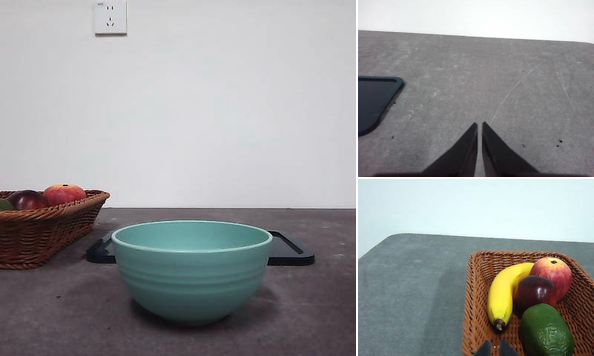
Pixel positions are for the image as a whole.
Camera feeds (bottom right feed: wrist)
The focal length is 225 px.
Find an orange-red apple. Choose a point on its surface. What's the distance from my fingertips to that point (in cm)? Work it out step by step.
Where the fingertips would meet: at (497, 346), depth ≈ 12.3 cm
Orange-red apple: at (553, 273), depth ≈ 34.8 cm
Ahead = object depth − fingertip depth = 34.8 − 12.3 = 22.5 cm
Right of the fingertips ≈ 8.9 cm
Down from the fingertips ≈ -5.9 cm
Total distance = √(ahead² + right² + down²) = √(22.5² + 8.9² + (-5.9)²) = 24.9 cm
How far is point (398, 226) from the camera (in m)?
0.70
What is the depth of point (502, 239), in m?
0.72
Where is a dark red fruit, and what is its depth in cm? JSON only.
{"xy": [534, 292], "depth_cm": 31.2}
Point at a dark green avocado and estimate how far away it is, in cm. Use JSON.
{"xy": [546, 333], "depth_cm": 24.5}
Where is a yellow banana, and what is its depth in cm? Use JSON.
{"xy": [504, 292], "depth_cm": 33.1}
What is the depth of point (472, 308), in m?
0.27
